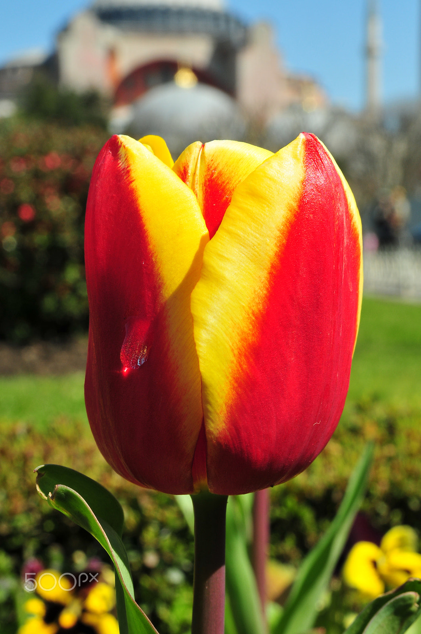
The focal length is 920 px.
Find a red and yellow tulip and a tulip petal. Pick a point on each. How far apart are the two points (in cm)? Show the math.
Red and yellow tulip: at (219, 311), depth ≈ 16.8 cm
Tulip petal: at (278, 319), depth ≈ 16.8 cm
Gap in the image plane ≈ 1.1 cm
Depth gap = 16.8 - 16.8 = 0.0 cm
Straight-line distance = sqrt(gap in the image plane^2 + depth gap^2) = sqrt(1.1^2 + 0.0^2) = 1.1 cm
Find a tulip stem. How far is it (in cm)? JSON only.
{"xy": [261, 543], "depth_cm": 29.1}
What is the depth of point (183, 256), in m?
0.169
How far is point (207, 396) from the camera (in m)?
0.169
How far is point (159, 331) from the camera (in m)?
0.170
